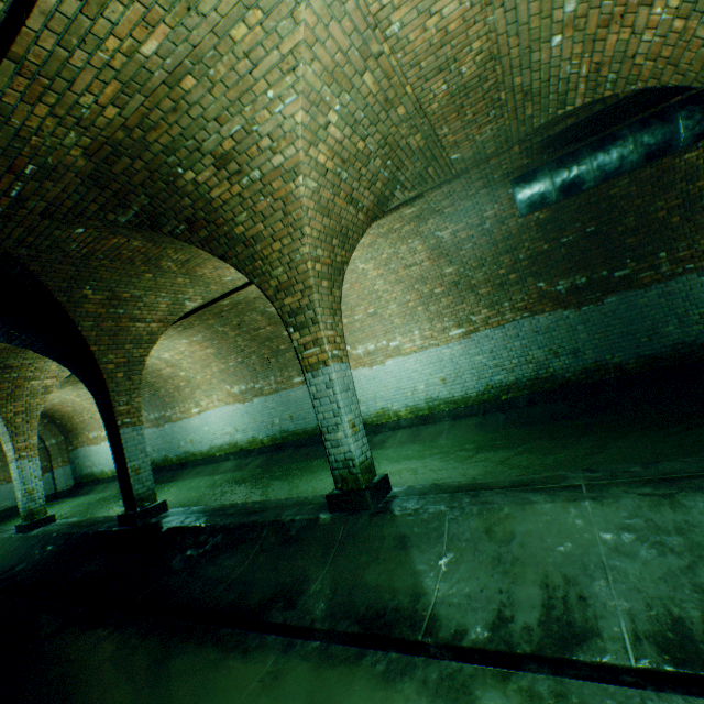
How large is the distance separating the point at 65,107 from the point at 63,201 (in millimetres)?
1521

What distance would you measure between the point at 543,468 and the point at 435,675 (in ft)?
11.4

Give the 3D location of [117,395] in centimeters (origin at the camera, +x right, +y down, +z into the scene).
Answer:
(-457, 85, 685)

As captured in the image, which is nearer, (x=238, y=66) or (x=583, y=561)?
(x=583, y=561)

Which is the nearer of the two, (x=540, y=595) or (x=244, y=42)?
(x=540, y=595)

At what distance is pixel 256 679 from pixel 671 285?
28.5 feet

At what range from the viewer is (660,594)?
228 centimetres

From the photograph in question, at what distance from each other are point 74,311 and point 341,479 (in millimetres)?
5274

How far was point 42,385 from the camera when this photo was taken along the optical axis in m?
9.54

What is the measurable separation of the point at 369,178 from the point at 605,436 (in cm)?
568

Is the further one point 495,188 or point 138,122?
point 495,188

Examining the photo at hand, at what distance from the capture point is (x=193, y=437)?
13.4 metres

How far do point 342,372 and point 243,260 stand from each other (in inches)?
75.7

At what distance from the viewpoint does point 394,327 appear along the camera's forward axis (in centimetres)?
924

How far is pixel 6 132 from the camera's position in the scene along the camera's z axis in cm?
291

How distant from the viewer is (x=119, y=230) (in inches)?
187

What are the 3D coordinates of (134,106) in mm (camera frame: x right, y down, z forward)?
(-1840, -2082, 2980)

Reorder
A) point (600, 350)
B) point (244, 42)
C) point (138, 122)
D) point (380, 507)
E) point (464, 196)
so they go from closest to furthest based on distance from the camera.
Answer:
point (244, 42), point (138, 122), point (380, 507), point (464, 196), point (600, 350)

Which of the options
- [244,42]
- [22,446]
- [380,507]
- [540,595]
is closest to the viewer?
[540,595]

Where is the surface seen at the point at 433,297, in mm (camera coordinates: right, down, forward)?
(2003, -1331, 8602)

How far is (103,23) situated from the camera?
2.34 m

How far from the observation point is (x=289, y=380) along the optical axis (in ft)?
36.2

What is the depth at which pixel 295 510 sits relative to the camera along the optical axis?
16.2ft
